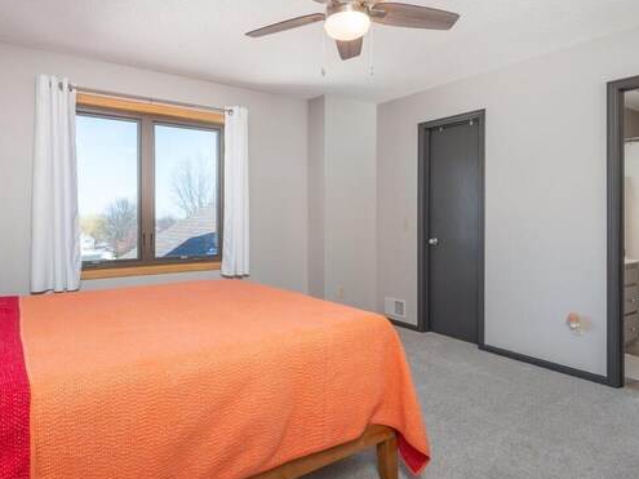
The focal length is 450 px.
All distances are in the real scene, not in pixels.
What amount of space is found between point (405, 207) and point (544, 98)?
1.64m

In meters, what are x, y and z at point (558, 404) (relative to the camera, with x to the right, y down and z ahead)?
(1.49, 1.03, 2.90)

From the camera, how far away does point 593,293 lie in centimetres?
337

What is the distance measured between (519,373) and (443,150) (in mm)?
2160

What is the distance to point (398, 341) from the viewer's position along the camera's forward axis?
2.02 m

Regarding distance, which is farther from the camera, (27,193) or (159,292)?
(27,193)

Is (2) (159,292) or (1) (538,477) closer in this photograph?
(1) (538,477)

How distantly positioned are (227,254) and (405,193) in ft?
6.39

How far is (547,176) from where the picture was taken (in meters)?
3.61

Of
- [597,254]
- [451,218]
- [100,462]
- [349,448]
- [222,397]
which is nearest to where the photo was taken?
[100,462]

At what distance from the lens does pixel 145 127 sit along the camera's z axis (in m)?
3.94

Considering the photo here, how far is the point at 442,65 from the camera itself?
151 inches

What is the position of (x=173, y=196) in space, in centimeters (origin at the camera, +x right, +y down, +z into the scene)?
(-135, -39, 414)

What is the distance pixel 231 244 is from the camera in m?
4.28

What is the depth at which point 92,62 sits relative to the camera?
3.58 meters

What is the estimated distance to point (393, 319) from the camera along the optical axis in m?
4.99

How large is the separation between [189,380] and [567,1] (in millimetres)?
2929

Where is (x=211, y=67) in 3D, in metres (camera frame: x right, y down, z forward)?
(-0.92, -1.46, 3.82)

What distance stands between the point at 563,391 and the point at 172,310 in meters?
2.62

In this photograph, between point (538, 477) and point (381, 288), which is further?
point (381, 288)

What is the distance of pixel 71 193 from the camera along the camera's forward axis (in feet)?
11.3

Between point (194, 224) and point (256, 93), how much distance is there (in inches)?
57.5

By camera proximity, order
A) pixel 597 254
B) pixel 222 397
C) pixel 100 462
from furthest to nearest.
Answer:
pixel 597 254
pixel 222 397
pixel 100 462
